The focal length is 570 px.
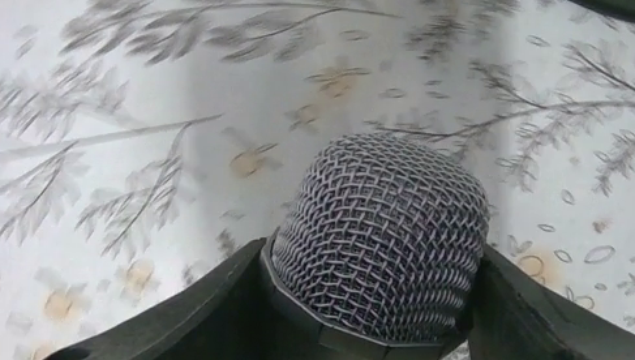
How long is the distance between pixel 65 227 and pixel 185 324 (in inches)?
5.42

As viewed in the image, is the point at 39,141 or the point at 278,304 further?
the point at 39,141

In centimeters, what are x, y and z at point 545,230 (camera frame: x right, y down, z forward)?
(8.0, 1.8, 19.1)

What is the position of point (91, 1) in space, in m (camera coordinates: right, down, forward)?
(-0.075, -0.060, 0.195)

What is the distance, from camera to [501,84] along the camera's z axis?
0.605ft

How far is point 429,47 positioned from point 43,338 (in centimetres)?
17.5

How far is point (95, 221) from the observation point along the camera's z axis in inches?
8.17

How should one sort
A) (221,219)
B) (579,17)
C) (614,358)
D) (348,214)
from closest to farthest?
1. (614,358)
2. (348,214)
3. (579,17)
4. (221,219)

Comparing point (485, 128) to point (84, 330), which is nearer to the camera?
point (485, 128)

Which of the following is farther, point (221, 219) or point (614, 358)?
point (221, 219)

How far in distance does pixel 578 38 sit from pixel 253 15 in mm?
108

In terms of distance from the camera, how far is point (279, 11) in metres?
0.189

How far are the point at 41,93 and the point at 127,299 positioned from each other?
7.8cm

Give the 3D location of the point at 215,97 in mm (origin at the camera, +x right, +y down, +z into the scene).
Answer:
(-34, -28, 196)

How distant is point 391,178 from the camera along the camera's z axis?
0.121 m

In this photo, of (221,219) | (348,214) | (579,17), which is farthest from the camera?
(221,219)

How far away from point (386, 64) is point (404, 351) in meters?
0.103

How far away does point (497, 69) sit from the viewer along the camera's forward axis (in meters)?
0.184

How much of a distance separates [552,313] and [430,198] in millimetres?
38

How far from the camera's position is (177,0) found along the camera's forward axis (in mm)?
192

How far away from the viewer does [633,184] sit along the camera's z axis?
0.185m

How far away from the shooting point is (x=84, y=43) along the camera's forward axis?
0.198m

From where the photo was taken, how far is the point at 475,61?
0.184 meters
